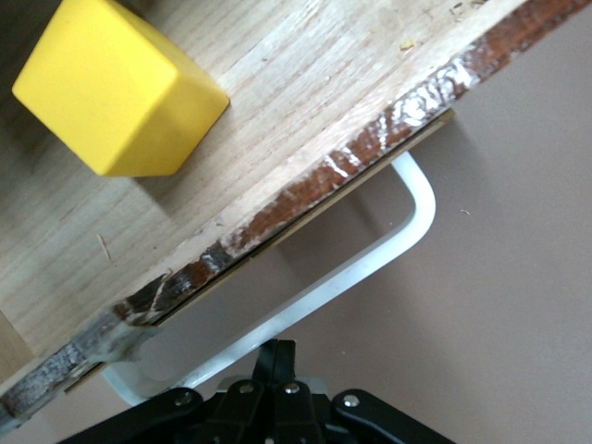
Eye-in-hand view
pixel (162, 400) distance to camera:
11 cm.
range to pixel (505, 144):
25 cm.
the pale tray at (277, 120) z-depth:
17 cm.
